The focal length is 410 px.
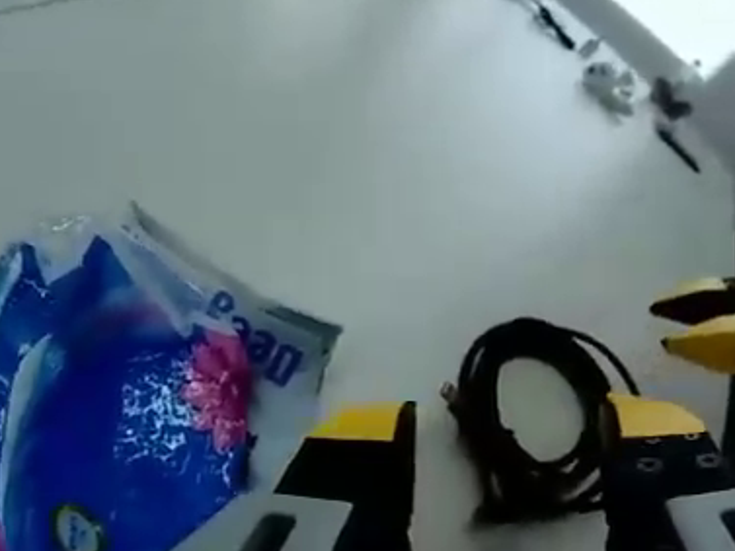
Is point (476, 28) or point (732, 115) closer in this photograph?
point (476, 28)

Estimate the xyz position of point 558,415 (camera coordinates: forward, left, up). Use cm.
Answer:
(19.6, -9.7, -7.8)

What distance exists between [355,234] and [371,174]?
5.0 centimetres

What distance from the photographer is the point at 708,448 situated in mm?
61

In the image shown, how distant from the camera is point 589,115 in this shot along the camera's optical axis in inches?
20.39

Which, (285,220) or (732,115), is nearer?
(285,220)

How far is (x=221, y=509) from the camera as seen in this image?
11.0cm

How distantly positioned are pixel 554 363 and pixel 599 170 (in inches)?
11.88

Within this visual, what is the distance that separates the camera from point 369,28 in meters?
0.365

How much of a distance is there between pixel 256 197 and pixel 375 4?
0.341 meters

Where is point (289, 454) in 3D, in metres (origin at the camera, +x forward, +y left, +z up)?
(0.136, 0.031, -0.063)

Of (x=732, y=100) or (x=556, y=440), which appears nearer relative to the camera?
(x=556, y=440)

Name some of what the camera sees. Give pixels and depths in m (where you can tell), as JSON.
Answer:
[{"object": "table", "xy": [318, 137], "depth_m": 0.246}, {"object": "coiled cable", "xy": [533, 409]}]

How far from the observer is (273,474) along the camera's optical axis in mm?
131

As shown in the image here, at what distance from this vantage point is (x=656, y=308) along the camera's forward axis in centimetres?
19.5

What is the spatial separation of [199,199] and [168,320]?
0.264 feet

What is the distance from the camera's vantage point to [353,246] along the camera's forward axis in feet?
0.694

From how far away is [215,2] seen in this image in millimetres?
282
